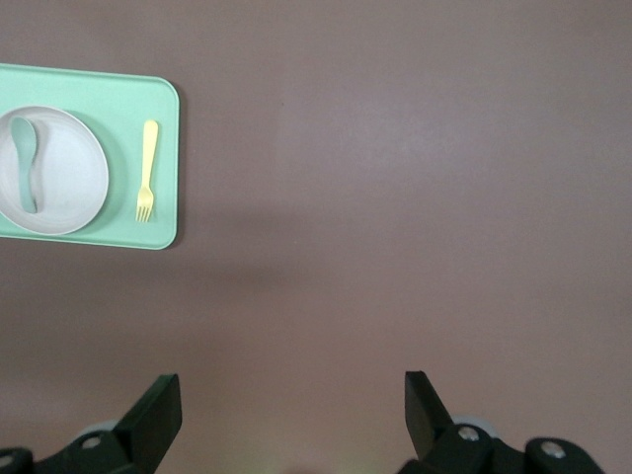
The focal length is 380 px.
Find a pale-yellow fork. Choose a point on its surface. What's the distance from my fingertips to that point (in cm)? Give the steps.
Where the fingertips would meet: pixel (293, 377), depth ≈ 16.4 cm
Pale-yellow fork: pixel (148, 169), depth ≈ 59.9 cm
Forward = object depth − fingertip depth = 59.9 − 16.4 = 43.5 cm
Right of the fingertips ≈ -25.7 cm
Down from the fingertips ≈ -16.9 cm
Straight-line distance = √(forward² + right² + down²) = √(43.5² + (-25.7)² + (-16.9)²) = 53.3 cm
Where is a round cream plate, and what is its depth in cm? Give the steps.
Position in the image: (70, 178)
Opposite edges: (54, 108), (54, 235)
Size in pixels = 235 − 108 = 127 px
Actual size ≈ 20.0 cm
Distance from the camera = focal length × actual size ÷ size in pixels = 380 × 20.0 ÷ 127 = 59.8 cm
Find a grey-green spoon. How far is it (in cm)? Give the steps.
Position in the image: (24, 163)
Opposite edges: (21, 117), (34, 211)
Size in pixels = √((34 − 21)² + (211 − 117)²) = 95 px
Actual size ≈ 14.5 cm
Distance from the camera = focal length × actual size ÷ size in pixels = 380 × 14.5 ÷ 95 = 58.0 cm
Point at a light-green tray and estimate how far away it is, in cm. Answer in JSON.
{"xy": [129, 232], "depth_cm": 62.0}
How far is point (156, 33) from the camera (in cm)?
56.7
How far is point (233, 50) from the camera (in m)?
0.569
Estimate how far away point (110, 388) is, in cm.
67.4
